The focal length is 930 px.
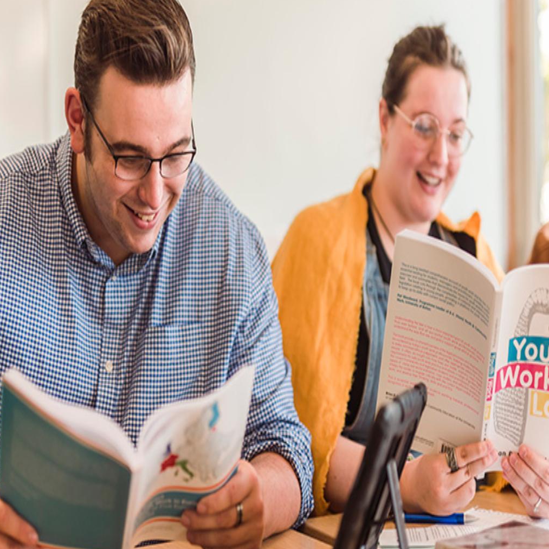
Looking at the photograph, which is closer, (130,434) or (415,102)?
(130,434)

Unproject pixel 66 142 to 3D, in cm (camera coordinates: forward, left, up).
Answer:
(167, 38, 24)

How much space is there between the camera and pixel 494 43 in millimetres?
4295

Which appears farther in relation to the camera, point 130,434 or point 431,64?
point 431,64

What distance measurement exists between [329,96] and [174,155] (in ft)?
7.98

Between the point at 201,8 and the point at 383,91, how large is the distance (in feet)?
4.93

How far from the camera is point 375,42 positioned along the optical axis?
3.94 metres

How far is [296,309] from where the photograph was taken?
2.08 m

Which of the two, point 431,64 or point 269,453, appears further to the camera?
point 431,64

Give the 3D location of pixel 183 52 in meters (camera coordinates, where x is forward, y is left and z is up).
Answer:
(1.49, 0.15, 0.36)

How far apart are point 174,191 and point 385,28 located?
8.74ft

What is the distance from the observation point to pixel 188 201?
1.74 m

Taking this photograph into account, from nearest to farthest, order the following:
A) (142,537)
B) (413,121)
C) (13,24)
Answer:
(142,537)
(413,121)
(13,24)

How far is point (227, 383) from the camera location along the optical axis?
1.08 metres

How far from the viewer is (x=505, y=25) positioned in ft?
14.1

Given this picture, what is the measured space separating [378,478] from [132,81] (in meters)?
0.73

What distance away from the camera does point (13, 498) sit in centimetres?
112

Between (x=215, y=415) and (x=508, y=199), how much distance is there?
3.49 meters

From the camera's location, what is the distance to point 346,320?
2.01m

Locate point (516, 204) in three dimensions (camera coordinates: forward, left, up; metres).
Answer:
(4.35, -1.12, 0.33)

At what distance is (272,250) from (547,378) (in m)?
2.23

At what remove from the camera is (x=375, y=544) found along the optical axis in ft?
4.20

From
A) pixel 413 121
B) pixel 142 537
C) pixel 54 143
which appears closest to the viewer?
pixel 142 537
